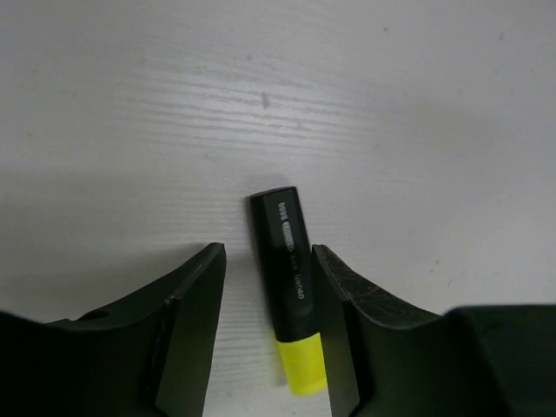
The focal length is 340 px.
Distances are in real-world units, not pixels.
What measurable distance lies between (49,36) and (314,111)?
0.113 m

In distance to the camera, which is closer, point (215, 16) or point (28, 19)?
point (28, 19)

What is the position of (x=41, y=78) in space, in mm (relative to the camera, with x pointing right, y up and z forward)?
(-90, 51, 126)

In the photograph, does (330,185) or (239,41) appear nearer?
(239,41)

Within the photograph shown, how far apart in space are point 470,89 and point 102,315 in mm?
221

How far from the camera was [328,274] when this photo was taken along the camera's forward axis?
0.103m

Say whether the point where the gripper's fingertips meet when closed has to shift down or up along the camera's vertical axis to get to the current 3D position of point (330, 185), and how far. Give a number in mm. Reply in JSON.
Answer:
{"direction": "up", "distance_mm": 31}

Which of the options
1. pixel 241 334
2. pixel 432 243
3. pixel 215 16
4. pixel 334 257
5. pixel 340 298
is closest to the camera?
pixel 340 298

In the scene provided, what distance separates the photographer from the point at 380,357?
0.177 ft

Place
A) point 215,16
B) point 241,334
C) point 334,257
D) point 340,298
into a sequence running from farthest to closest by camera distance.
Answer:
point 241,334, point 215,16, point 334,257, point 340,298

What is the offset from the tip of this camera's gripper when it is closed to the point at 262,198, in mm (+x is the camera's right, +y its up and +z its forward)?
(-2, 23, 5)

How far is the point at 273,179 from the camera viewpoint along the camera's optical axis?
0.541ft

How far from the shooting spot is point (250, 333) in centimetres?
17.2

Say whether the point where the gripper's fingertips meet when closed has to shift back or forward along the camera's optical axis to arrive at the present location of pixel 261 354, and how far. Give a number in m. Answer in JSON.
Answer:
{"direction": "forward", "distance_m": 0.027}

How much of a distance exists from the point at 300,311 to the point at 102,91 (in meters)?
0.128

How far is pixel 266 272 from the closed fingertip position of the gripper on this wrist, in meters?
0.016

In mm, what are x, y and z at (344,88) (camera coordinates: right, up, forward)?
(32, 63, 172)

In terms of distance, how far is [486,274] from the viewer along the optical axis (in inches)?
9.06

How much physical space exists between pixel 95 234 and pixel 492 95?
9.21 inches

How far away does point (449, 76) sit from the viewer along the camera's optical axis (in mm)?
195

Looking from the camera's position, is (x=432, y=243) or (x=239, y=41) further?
(x=432, y=243)

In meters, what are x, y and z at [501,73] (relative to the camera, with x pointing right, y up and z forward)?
(0.138, 0.087, 0.209)

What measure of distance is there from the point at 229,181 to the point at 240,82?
4.5 cm

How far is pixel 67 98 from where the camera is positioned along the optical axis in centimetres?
13.0

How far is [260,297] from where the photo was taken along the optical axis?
17.1cm

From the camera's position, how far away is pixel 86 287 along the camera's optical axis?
0.467 ft

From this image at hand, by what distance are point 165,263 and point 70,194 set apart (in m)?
0.048
